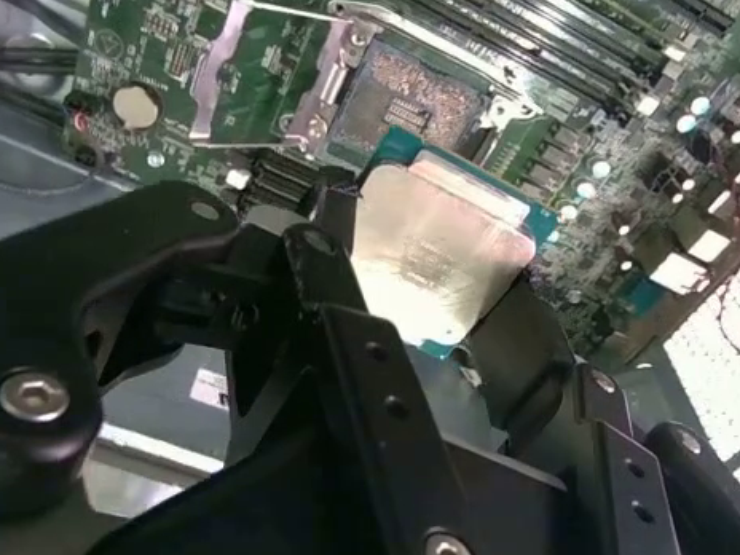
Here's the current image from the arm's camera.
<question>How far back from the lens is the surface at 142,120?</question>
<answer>about 29.4 cm</answer>
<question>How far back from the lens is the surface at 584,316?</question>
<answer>about 35.3 cm</answer>
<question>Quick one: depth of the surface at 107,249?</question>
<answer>about 8.4 cm</answer>
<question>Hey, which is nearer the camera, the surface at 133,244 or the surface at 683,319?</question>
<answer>the surface at 133,244</answer>
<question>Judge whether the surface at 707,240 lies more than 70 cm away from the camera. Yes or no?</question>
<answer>no</answer>
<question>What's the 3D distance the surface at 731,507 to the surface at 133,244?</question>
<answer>about 9.8 cm</answer>
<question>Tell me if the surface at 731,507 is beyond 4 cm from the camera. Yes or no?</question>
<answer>yes</answer>
